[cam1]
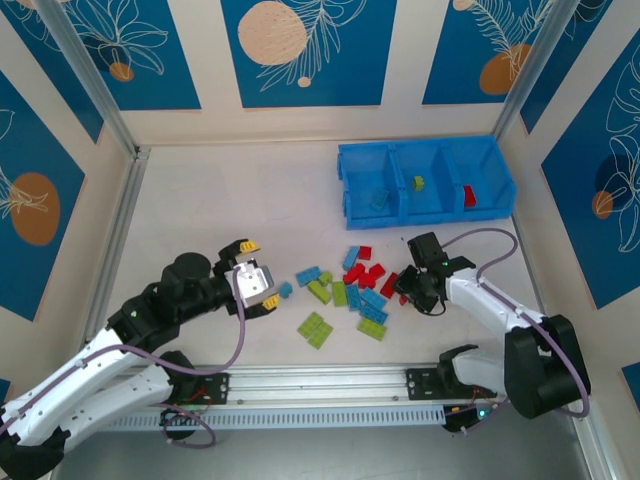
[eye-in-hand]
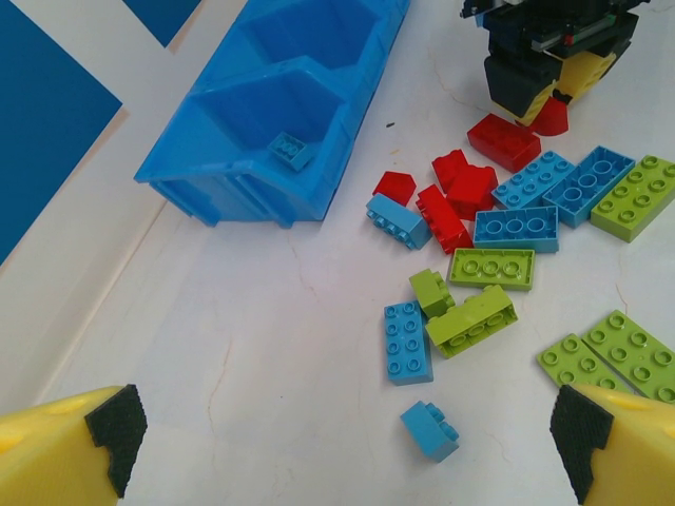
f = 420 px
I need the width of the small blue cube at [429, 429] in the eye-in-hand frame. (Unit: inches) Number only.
1.0
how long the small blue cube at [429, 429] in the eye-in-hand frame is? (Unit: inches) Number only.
1.6
